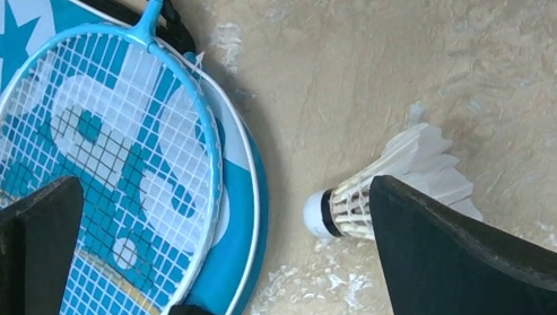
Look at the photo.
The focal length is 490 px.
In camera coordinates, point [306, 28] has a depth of 28.1 centimetres.
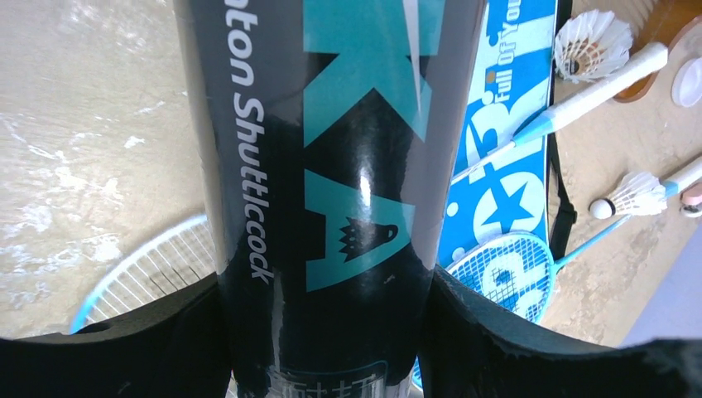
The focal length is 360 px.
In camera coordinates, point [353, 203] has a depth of 7.4 centimetres.
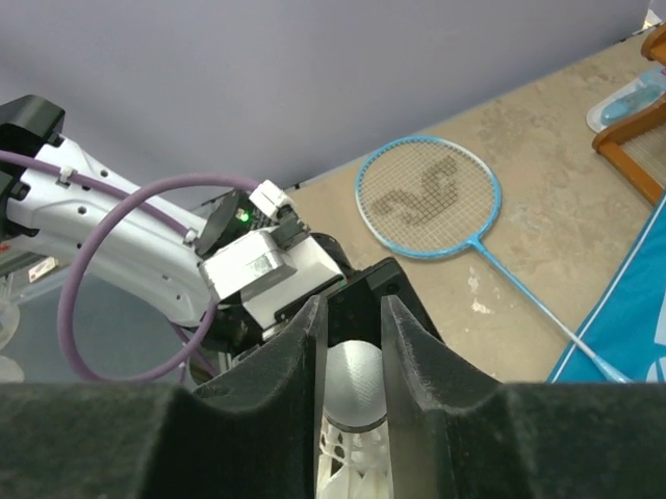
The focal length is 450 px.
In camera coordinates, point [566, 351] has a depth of 49.1 centimetres.
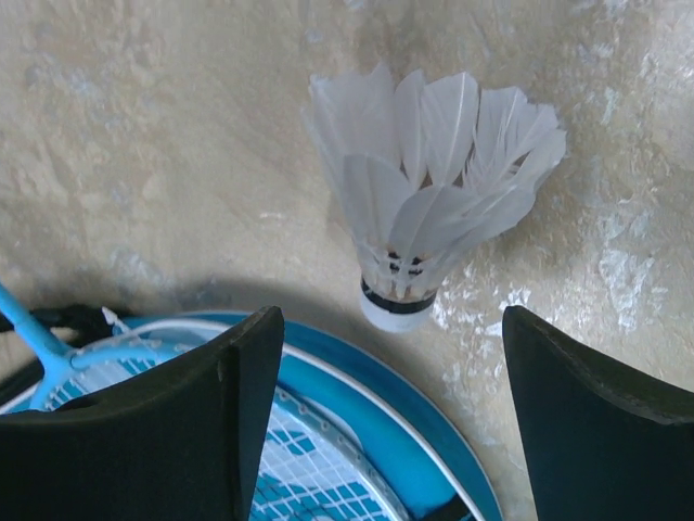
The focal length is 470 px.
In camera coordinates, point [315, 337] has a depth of 18.9 centimetres.
